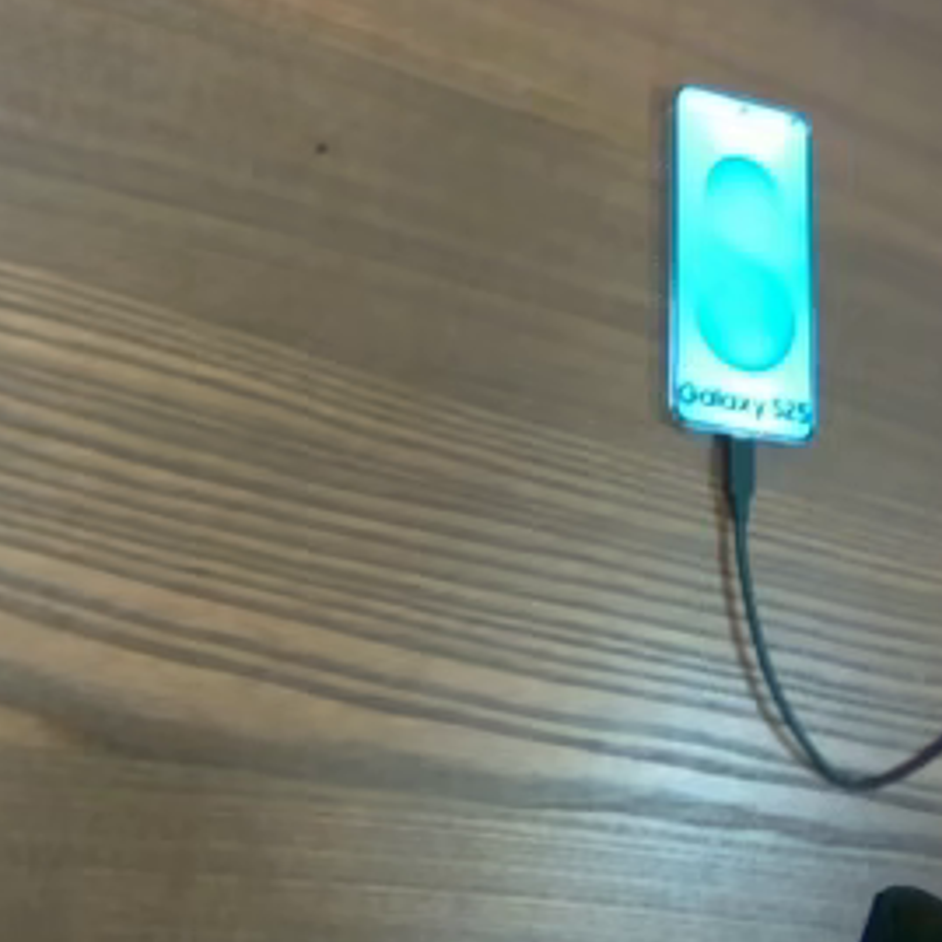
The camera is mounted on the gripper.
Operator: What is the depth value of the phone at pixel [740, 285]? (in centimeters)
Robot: 46 centimeters
